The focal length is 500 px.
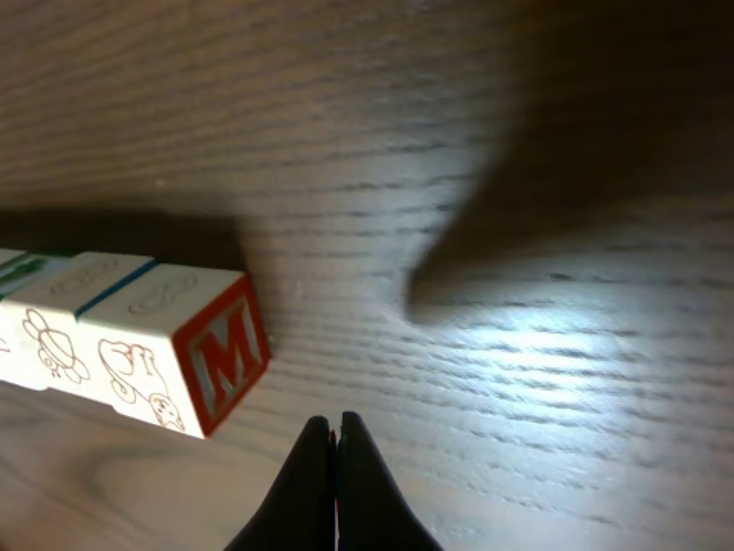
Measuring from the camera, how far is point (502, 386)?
110mm

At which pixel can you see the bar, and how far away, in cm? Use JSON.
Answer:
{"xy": [71, 345], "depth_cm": 11.4}

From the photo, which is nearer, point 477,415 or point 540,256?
point 540,256

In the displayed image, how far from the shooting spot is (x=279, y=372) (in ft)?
0.45

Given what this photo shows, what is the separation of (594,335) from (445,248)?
32 mm

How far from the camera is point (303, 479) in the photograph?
0.07 m

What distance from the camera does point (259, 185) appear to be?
0.11 meters

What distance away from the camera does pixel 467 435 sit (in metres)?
0.12

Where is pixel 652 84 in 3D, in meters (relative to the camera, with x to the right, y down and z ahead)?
(0.041, -0.027, 0.075)

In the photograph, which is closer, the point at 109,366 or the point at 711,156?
the point at 711,156

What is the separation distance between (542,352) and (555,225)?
0.090 feet

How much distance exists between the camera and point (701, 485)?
0.338 feet

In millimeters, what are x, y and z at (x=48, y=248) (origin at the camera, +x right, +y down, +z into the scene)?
(-102, -9, 151)

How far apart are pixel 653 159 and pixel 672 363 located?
3.8 cm

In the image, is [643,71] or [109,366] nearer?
[643,71]

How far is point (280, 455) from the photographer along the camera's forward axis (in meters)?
0.15

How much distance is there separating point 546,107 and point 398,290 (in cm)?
4.6

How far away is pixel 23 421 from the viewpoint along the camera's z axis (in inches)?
8.92
